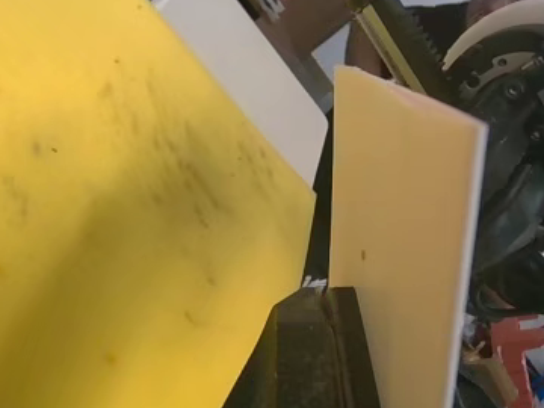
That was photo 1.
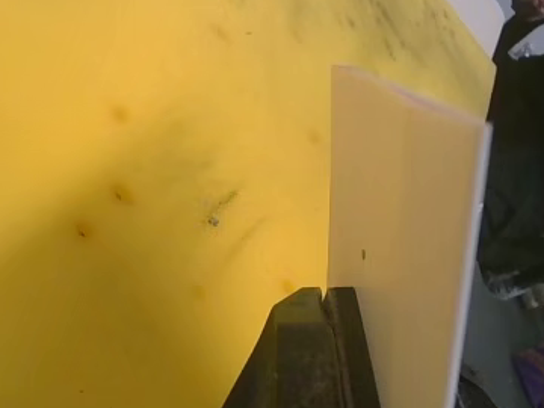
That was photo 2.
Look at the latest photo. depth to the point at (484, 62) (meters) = 0.422
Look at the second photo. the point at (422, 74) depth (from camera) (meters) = 0.325
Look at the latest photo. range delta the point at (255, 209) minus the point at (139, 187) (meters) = 0.028
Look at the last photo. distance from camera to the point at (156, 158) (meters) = 0.156
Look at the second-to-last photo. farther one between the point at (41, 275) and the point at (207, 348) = point at (207, 348)
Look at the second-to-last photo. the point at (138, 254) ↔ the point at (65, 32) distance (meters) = 0.120
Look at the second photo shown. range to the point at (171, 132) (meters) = 0.164
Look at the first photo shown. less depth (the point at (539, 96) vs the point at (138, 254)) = point at (539, 96)
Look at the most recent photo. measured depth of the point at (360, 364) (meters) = 0.067
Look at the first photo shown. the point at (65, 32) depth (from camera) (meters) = 0.294
